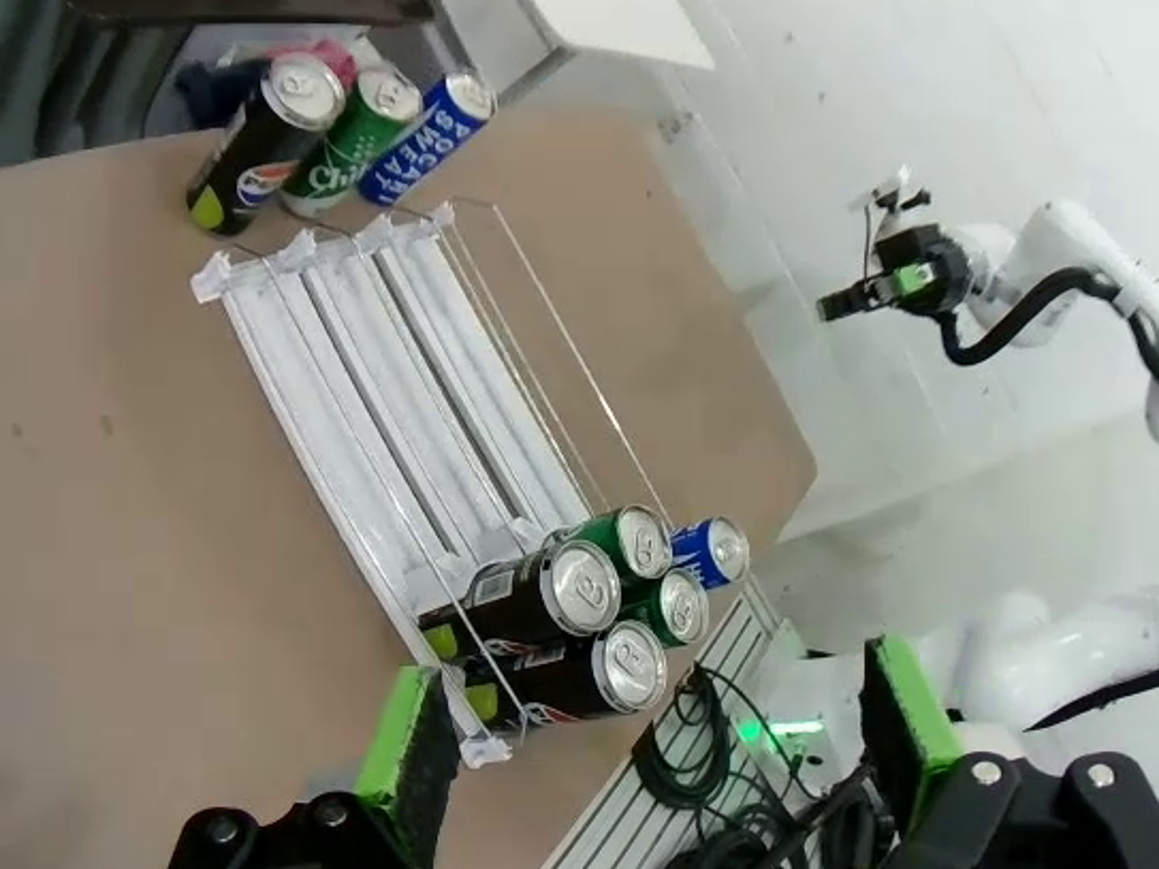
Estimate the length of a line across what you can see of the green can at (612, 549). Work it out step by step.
True size ≈ 4.9 cm
Endpoints: (600, 514), (626, 587)
Apparent size = √((626 − 600)² + (587 − 514)²) = 77 px
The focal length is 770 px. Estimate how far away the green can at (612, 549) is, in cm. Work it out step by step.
Depth = focal length × true size / apparent size = 770 × 4.9 / 77 = 49.0 cm
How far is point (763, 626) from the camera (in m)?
1.10
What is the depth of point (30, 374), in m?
0.33
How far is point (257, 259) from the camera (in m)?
0.48
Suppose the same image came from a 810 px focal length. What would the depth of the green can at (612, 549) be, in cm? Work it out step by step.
Depth = focal length × true size / apparent size = 810 × 4.9 / 77 = 51.5 cm
